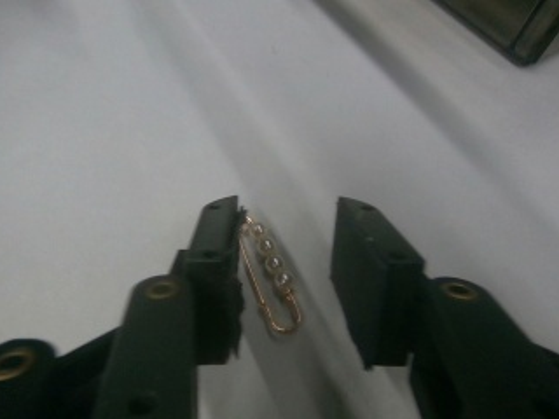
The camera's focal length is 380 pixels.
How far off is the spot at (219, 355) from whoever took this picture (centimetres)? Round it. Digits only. 8
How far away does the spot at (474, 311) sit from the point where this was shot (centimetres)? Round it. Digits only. 6
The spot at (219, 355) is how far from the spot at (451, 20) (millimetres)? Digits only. 160
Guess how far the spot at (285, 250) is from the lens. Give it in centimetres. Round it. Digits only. 12
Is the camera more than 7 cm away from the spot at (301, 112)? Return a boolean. true
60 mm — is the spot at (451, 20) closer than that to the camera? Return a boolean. false
